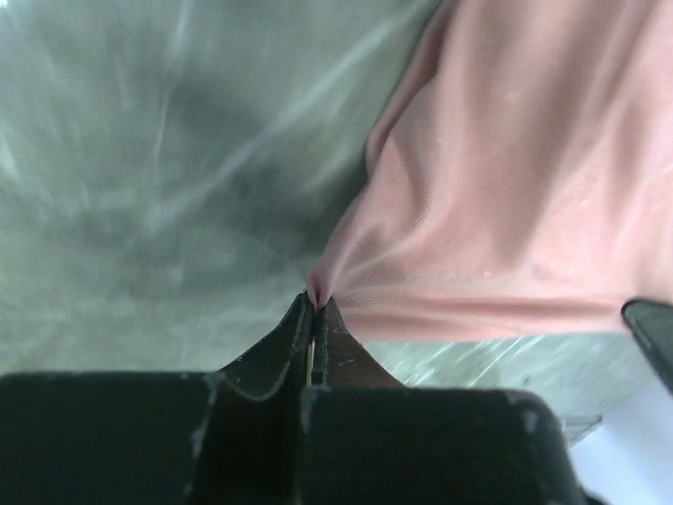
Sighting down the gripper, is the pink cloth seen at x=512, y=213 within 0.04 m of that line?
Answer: Nope
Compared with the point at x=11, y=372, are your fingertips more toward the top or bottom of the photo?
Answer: Top
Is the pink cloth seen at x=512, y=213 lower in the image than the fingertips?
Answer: Nope
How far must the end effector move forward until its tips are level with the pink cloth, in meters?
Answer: 0.047
